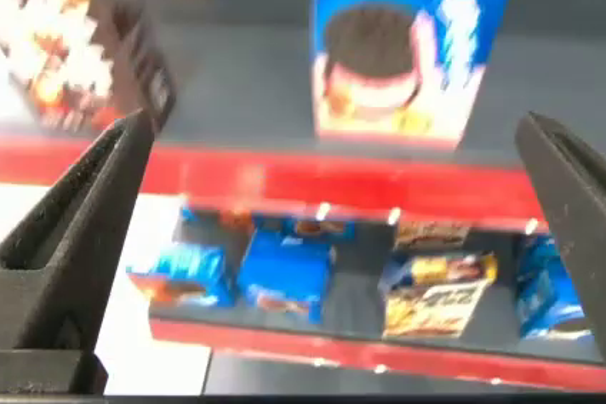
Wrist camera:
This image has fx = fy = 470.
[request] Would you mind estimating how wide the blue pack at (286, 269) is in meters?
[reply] The span of the blue pack at (286, 269) from edge to edge is 0.112m.
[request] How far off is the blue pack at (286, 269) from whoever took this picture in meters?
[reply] From where the picture was taken, the blue pack at (286, 269) is about 0.586m away.
